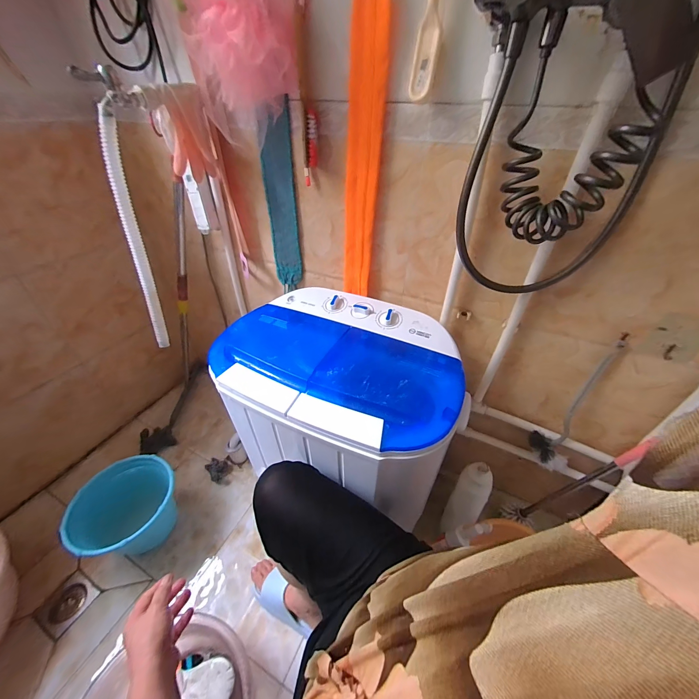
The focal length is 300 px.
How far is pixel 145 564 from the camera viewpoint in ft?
2.663

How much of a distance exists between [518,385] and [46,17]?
135.2 centimetres

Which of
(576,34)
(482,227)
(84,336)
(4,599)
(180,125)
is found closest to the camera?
(576,34)

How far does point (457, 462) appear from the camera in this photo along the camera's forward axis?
3.010 ft

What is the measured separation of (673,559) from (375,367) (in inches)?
17.18

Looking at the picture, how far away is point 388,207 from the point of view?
597mm

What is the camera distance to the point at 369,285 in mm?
709

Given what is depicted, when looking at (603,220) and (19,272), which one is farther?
(19,272)

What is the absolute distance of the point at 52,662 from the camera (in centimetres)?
66.6

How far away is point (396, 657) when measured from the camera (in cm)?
22.4

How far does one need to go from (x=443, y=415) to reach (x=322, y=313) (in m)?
0.347

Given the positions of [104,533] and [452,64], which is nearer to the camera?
[452,64]

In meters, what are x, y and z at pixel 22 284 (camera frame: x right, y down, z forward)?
(-0.887, -0.177, 0.817)

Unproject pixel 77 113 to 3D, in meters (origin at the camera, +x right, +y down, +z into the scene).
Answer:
(-0.713, -0.618, 0.790)

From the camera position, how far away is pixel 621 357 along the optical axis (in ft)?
1.887

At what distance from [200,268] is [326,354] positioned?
643 mm

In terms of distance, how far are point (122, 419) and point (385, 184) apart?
1.235 meters

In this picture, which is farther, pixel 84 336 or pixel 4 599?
pixel 84 336

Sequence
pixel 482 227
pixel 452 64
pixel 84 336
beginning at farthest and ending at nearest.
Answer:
1. pixel 84 336
2. pixel 482 227
3. pixel 452 64

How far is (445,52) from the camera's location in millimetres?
435

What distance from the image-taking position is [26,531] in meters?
0.840

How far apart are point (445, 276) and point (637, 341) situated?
362 millimetres

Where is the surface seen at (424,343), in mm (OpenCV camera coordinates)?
(151, -12, 607)
